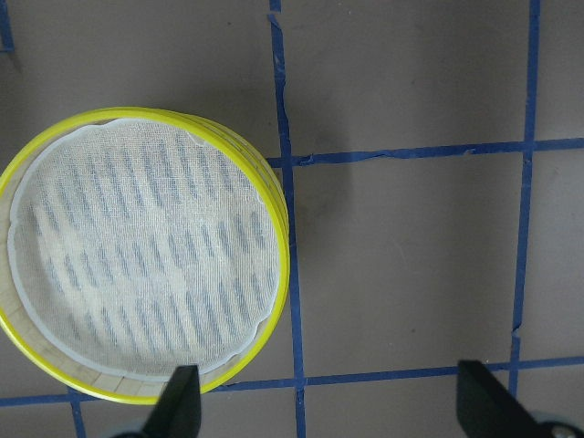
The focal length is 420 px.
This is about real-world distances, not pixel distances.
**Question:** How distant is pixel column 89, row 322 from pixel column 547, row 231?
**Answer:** Straight line: 44cm.

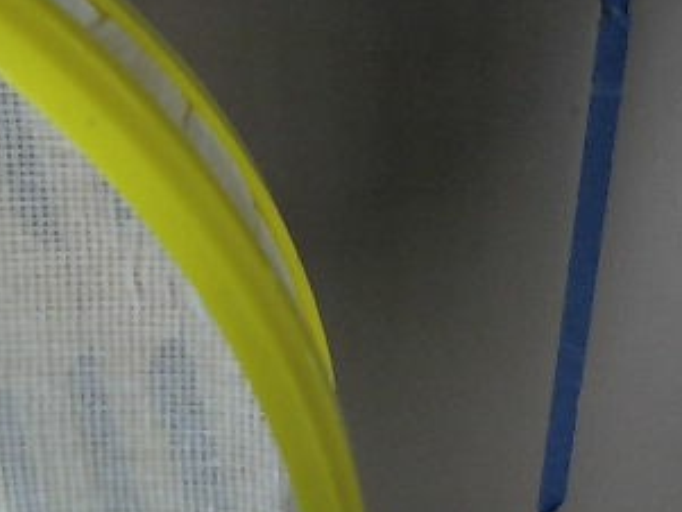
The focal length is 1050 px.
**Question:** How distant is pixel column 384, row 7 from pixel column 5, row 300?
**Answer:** Straight line: 19cm.

